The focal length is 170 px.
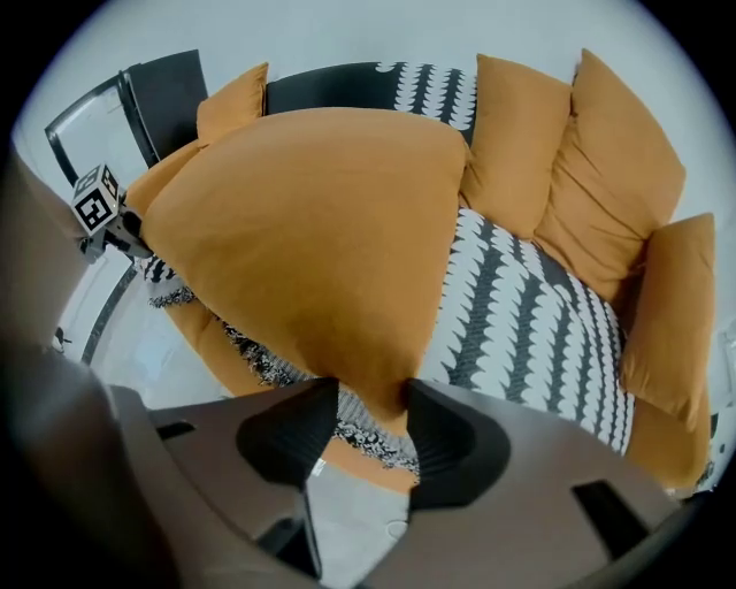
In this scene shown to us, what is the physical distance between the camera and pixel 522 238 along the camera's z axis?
0.847 ft

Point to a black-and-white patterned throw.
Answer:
(528, 310)

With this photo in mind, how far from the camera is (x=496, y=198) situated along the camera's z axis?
24.5cm

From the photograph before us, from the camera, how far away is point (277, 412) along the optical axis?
48 millimetres

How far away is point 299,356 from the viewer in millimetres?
113

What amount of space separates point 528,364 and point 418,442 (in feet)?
0.495

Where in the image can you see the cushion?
[322, 242]

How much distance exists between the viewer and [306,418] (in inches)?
2.50

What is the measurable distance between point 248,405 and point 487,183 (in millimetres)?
392

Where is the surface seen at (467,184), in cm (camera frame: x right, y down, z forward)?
(17.4, -20.4, 26.0)

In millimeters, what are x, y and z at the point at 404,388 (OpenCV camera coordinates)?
(21, 59, 104)

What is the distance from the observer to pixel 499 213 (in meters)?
0.255

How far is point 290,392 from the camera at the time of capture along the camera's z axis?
62 mm

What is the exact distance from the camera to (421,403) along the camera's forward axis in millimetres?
73
